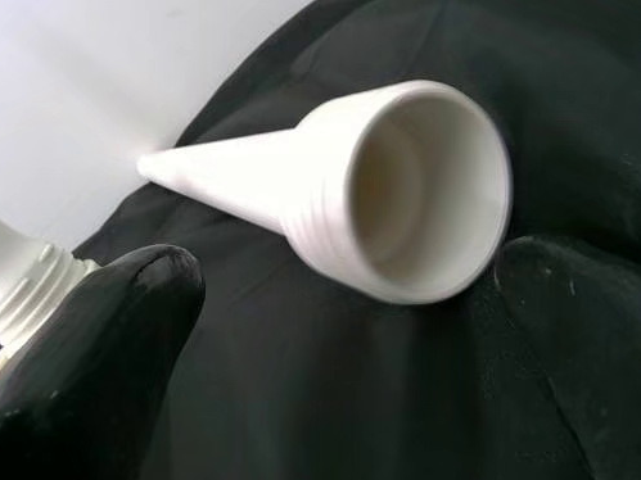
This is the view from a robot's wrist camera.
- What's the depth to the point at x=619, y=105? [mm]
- 104 mm from the camera.
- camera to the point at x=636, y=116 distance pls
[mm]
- The camera is 100 mm from the point at x=636, y=116.
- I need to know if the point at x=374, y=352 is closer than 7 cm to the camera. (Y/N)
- N.
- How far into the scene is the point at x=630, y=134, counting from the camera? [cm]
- It's 10.0 cm away.
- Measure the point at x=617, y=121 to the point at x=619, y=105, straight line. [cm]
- 0.4 cm
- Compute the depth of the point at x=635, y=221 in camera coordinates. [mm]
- It's roughly 94 mm from the lens.
